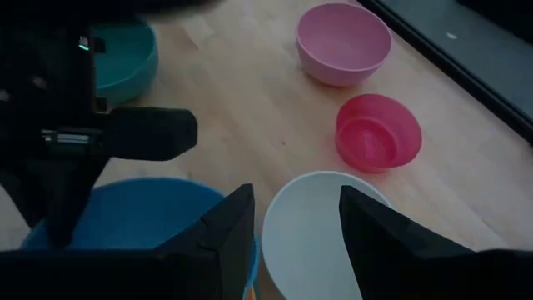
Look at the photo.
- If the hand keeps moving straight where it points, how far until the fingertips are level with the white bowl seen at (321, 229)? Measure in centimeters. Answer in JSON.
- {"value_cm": 19.9}
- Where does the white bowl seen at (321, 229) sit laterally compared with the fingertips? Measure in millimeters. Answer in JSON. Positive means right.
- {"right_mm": 57}
